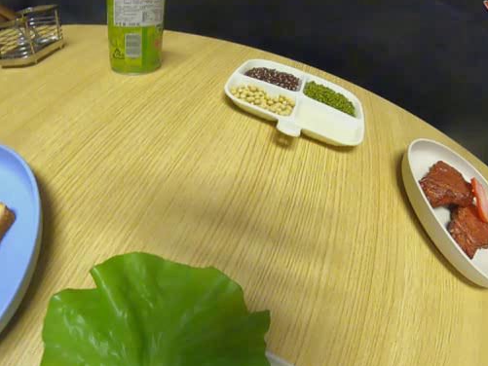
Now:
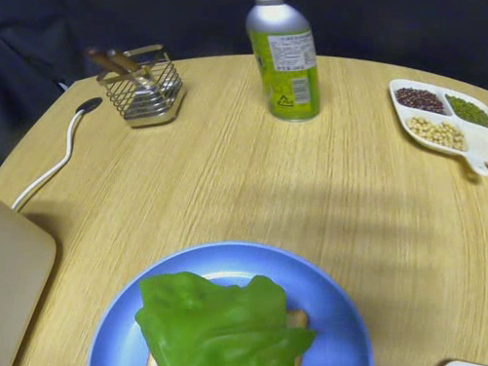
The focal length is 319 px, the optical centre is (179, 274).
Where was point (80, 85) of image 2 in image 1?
[3, 29]
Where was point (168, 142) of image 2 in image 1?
[15, 78]
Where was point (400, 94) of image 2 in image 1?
[254, 70]
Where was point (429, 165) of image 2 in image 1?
[233, 122]
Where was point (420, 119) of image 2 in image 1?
[254, 87]
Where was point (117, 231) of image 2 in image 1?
out of view
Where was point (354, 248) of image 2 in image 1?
[93, 171]
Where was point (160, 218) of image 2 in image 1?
out of view
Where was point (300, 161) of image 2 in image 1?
[100, 101]
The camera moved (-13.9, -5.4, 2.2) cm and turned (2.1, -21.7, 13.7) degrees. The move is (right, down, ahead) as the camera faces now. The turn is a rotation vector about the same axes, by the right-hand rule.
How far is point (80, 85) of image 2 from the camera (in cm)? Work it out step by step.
Same point in image 1: (3, 29)
Lens distortion: too large to triangulate
Estimated depth ~ 57.8 cm
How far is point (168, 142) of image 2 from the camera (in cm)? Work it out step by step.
Same point in image 1: (15, 78)
Lens distortion: too large to triangulate
Estimated depth ~ 37.0 cm
